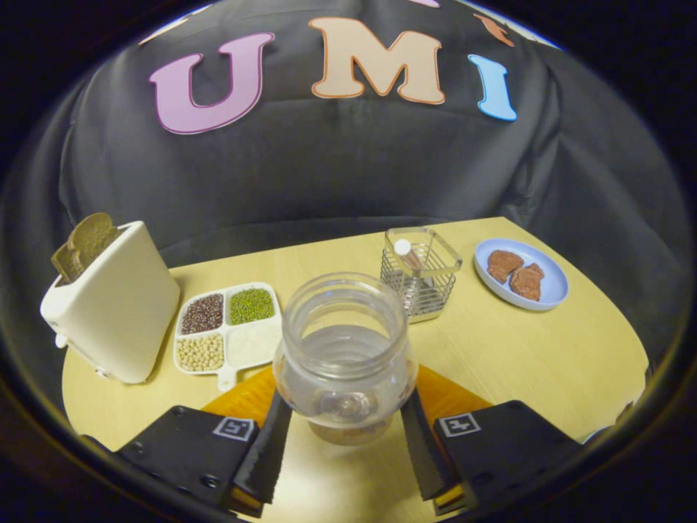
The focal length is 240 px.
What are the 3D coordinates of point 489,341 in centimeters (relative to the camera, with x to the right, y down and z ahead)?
(18.7, 11.8, 25.9)

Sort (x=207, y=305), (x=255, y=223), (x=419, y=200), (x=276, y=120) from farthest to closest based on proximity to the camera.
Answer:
1. (x=419, y=200)
2. (x=255, y=223)
3. (x=276, y=120)
4. (x=207, y=305)

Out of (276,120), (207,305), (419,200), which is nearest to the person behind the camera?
(207,305)

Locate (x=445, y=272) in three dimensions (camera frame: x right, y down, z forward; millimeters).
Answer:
(98, 12, 227)

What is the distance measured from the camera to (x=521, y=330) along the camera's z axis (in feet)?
0.880

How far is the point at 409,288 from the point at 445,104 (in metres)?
0.577

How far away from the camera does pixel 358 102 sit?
0.412m

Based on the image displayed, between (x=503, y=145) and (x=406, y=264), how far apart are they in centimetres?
72.6

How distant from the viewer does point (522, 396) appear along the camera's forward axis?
0.181 metres

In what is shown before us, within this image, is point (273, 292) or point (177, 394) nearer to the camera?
point (177, 394)

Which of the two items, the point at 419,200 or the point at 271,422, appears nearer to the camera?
the point at 271,422

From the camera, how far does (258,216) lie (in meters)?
0.515

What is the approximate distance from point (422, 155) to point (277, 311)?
532 mm

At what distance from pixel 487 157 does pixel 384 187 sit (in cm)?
37.0

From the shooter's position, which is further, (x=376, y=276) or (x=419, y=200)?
(x=419, y=200)

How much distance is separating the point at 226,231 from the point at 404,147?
483 mm

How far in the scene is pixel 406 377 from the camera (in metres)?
0.095

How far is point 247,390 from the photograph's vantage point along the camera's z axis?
0.098 metres

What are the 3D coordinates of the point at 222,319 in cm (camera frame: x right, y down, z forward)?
(-16.3, 8.5, 26.9)

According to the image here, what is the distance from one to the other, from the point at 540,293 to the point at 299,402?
1.366ft

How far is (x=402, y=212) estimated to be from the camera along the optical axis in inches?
24.22

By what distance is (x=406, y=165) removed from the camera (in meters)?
0.539

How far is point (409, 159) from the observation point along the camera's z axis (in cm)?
53.0
